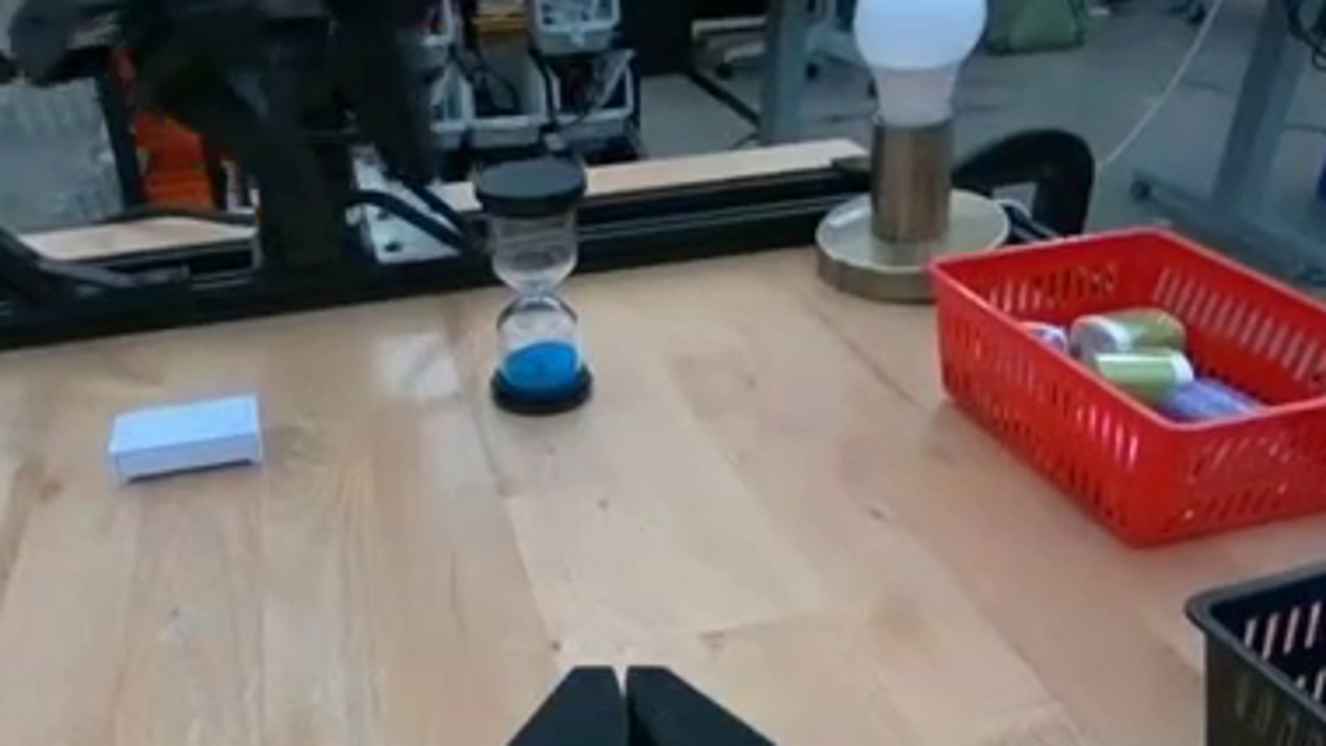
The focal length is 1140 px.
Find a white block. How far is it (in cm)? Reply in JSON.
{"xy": [183, 436], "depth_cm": 47.1}
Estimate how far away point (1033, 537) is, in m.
0.405
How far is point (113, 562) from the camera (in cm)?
42.7
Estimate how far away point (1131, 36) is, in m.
3.988
